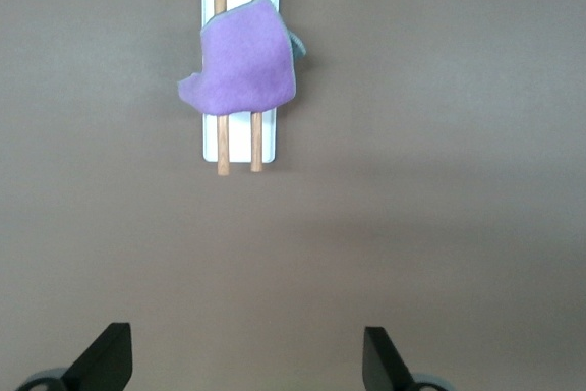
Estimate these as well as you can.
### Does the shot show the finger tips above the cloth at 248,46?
No.

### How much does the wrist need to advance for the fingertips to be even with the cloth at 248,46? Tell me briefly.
About 285 mm, forward only.

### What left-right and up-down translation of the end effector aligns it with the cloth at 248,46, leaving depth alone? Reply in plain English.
18 mm to the left and 205 mm up in the tool frame.

